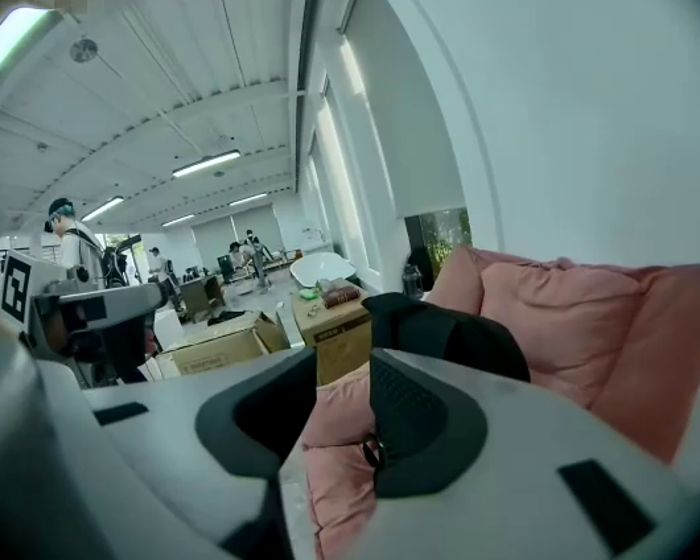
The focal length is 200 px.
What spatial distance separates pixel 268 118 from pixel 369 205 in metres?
2.70

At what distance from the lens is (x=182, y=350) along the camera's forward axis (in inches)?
30.54

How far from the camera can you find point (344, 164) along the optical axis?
80.68 inches

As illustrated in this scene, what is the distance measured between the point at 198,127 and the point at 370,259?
3.14 m

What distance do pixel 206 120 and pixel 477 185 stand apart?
3380mm

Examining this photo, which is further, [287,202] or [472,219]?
[287,202]

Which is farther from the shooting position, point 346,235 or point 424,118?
point 346,235

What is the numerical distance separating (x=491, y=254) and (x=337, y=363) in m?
1.00

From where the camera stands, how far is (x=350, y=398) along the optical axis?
0.49 metres

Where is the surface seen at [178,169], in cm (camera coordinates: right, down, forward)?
(-291.1, -178.6, 236.1)

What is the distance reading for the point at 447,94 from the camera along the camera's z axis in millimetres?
408

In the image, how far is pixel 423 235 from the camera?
1443 mm

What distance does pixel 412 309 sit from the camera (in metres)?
0.26

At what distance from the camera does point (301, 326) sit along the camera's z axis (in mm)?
1087

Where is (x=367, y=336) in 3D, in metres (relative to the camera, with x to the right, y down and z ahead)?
(0.108, 0.341, 1.196)

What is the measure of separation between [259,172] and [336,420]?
188.98 inches

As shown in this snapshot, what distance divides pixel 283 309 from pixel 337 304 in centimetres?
222.6

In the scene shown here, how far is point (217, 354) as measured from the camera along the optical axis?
825mm

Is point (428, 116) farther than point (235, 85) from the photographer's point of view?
No

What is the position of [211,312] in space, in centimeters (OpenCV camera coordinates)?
(-274.9, 72.1, 350.0)

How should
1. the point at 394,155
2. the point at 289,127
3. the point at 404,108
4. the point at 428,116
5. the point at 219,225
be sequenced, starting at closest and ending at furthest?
the point at 428,116 < the point at 404,108 < the point at 394,155 < the point at 289,127 < the point at 219,225

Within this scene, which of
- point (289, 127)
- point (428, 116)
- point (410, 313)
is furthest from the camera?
point (289, 127)

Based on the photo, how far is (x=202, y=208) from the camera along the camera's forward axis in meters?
3.80
